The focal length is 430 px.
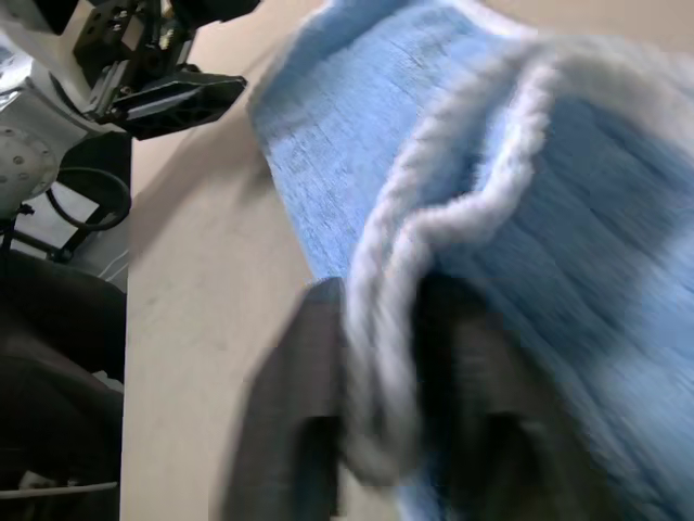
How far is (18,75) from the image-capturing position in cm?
21.1

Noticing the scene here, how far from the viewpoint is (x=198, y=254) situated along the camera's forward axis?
21.1 cm

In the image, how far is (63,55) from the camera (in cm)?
19.3

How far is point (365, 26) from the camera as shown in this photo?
0.178 m

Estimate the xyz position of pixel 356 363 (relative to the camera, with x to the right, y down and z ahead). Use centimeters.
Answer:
(0.2, 1.6, 6.5)

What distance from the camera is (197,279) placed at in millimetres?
202

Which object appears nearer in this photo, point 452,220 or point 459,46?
point 452,220

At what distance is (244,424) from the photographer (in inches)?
2.37

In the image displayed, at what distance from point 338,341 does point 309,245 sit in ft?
0.246

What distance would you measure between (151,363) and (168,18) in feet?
0.568

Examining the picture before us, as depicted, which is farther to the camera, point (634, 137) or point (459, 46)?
point (459, 46)

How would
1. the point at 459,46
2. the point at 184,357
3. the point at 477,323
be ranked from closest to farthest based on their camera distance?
the point at 477,323 → the point at 459,46 → the point at 184,357

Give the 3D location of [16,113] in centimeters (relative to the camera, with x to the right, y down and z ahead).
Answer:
(-18.1, -8.2, 23.5)

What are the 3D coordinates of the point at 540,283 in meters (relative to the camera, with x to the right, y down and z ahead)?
(0.038, 0.005, 0.082)

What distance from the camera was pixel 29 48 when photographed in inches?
7.36

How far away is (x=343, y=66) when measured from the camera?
0.562 feet

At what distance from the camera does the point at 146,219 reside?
0.903 ft

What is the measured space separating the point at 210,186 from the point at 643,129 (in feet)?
0.663

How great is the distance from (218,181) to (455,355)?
0.649 ft

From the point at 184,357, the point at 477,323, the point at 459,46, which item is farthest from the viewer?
the point at 184,357

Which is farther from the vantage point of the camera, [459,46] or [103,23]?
[103,23]

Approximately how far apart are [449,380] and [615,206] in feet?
0.172

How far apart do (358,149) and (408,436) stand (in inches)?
3.77
